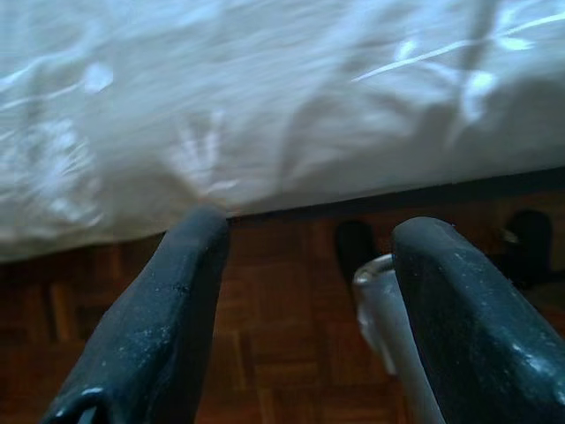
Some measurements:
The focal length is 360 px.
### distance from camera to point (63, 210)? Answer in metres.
That's 0.305 metres.

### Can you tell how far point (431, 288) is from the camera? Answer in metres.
Estimated at 0.078 metres.

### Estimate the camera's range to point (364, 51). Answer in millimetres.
Close to 227 millimetres.

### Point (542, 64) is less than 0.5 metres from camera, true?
yes

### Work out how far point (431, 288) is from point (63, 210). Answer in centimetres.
31.9 centimetres

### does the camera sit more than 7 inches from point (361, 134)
yes

